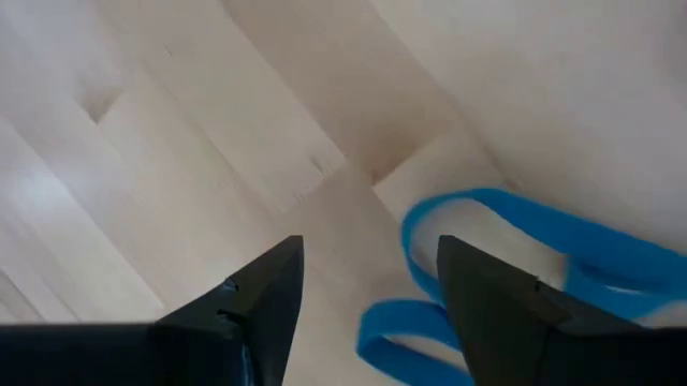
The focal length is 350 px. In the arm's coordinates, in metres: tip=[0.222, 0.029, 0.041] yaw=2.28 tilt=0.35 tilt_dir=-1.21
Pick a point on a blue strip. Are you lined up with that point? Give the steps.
Blue strip: at (614, 261)
Spot straight below the gripper: (402, 210)
Error right in the picture ~ 0.082 m
Error up in the picture ~ -0.012 m
Picture right, in the arm's axes = (cos(yaw), sin(yaw)) = (cos(2.28), sin(2.28)) = (-0.651, 0.759)
Picture up, in the arm's axes = (-sin(yaw), cos(yaw)) = (-0.759, -0.651)
Move = error right * picture right + error up * picture up = 0.082 * (-0.651, 0.759) + (-0.012) * (-0.759, -0.651) = (-0.044, 0.070) m
New position = tip + move = (0.222, 0.029) + (-0.044, 0.070) = (0.178, 0.099) m
Distance to move = sqrt((-0.044)**2 + 0.070**2) = 0.083 m
Lined up (within 0.02 m)? 0.083 >= 0.02, so no
